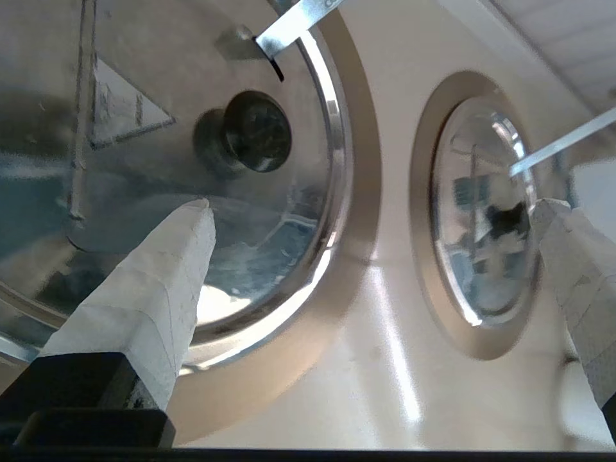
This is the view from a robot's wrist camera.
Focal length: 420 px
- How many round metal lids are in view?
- There are two round metal lids.
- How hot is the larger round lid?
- Can't tell from the photo.
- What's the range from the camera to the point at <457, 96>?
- Approximately 16.3 inches.
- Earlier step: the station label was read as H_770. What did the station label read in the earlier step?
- H_770
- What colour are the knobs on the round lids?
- The knobs are black.
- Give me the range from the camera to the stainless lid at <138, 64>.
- Approximately 8.2 inches.
